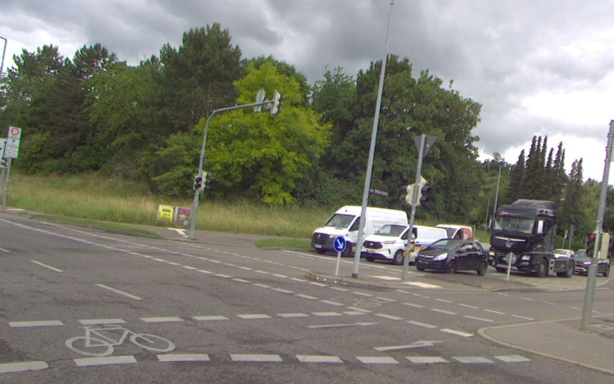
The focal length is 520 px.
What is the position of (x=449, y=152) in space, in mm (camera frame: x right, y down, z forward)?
(14510, -3901, 51861)

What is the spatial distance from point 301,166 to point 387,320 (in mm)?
35199

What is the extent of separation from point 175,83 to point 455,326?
1640 inches

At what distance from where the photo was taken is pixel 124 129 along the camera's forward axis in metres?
59.8

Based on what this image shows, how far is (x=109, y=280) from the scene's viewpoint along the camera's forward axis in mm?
10228

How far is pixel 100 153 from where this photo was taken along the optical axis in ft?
191

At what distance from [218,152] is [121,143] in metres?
10.8

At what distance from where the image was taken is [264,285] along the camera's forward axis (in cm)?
1157

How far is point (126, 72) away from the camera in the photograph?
178ft

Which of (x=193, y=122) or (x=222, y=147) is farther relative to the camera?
(x=193, y=122)

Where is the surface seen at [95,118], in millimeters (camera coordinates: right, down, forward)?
(-19320, -6478, 52360)

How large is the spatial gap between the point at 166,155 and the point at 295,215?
35.5 ft

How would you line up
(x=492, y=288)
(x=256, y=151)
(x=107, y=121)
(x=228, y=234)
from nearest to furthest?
1. (x=492, y=288)
2. (x=228, y=234)
3. (x=256, y=151)
4. (x=107, y=121)

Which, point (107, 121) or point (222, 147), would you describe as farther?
point (107, 121)

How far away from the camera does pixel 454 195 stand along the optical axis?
53582 millimetres

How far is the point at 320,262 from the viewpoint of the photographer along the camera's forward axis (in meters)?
20.8

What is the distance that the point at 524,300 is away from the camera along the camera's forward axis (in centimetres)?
1408

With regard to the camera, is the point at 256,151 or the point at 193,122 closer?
the point at 256,151

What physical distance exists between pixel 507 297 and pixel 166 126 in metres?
37.7

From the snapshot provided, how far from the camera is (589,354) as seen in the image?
23.1 feet

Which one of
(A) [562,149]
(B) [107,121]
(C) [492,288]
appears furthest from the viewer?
(A) [562,149]

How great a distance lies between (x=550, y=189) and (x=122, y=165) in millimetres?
58518

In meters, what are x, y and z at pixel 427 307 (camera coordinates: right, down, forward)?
(2.57, 2.35, 10.77)
